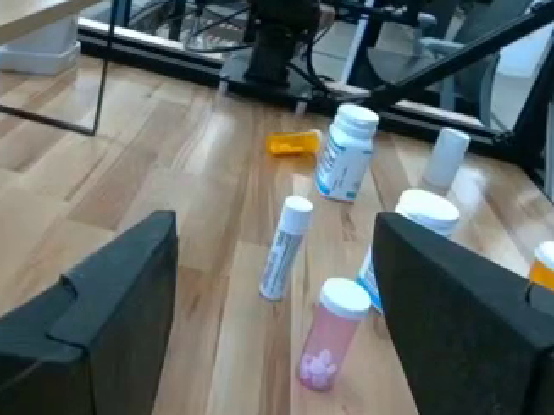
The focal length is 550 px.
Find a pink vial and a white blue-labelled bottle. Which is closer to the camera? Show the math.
Pink vial: at (343, 307), depth ≈ 28.3 cm
White blue-labelled bottle: at (346, 153), depth ≈ 51.0 cm
Comparison: 28.3 < 51.0
Closer to the camera: pink vial
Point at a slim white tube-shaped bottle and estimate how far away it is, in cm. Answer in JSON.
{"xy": [293, 222], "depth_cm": 34.5}
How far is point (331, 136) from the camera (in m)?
0.52
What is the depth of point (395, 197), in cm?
56.4
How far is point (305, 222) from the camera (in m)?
0.35
